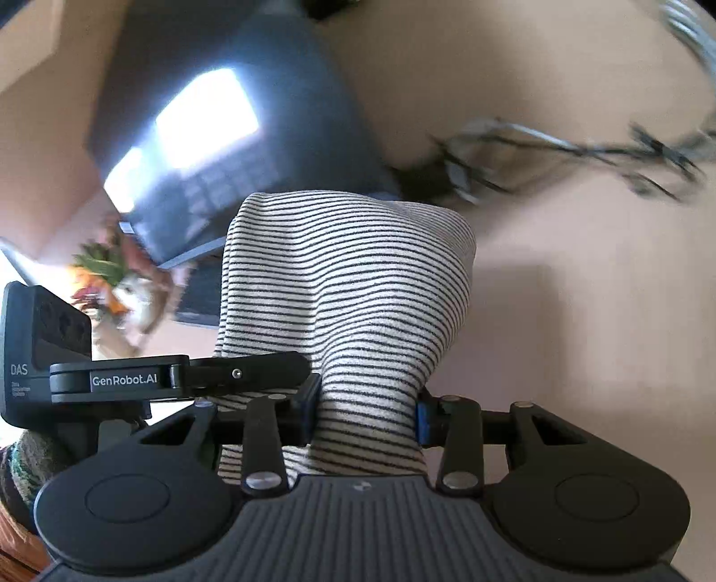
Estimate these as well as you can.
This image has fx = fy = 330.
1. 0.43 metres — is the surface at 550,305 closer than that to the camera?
Yes.
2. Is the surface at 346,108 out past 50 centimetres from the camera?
No.
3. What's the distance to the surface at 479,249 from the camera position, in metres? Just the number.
0.338
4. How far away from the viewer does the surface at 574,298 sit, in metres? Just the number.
0.236
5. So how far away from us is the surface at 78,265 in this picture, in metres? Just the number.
0.841
